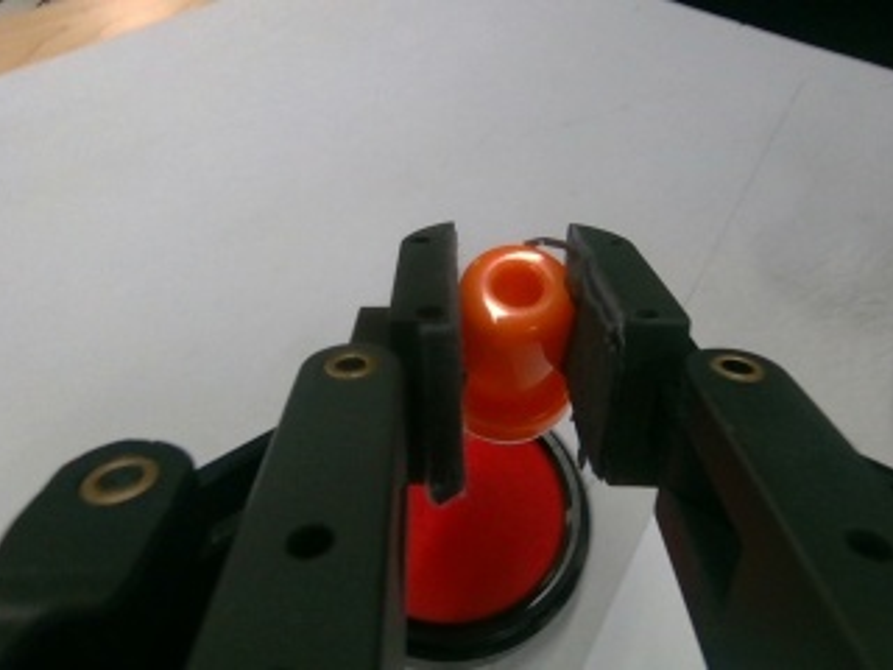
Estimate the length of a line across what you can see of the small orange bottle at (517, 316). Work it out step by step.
True size ≈ 3.4 cm
Edges: (517, 244), (517, 442)
Size in the image = 442 - 244 = 198 px
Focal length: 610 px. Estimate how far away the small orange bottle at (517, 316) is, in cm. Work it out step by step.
Distance = focal length * true size / size in the image = 610 * 3.4 / 198 = 10.5 cm
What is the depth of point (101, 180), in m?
0.220
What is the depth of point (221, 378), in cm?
17.0
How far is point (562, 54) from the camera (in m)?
0.334
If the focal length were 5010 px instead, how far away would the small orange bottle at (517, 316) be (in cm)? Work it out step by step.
Distance = focal length * true size / size in the image = 5010 * 3.4 / 198 = 86.0 cm
